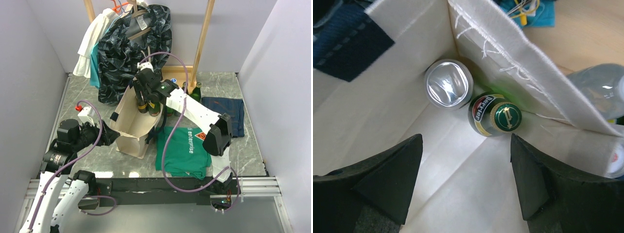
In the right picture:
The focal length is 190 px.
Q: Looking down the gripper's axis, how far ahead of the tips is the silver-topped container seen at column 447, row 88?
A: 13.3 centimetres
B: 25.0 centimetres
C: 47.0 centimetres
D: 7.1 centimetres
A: D
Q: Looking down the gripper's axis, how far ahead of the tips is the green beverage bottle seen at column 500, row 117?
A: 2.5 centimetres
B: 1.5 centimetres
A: A
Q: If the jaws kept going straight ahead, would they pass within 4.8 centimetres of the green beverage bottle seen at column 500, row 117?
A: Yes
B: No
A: A
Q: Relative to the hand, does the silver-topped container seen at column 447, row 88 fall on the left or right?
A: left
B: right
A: A
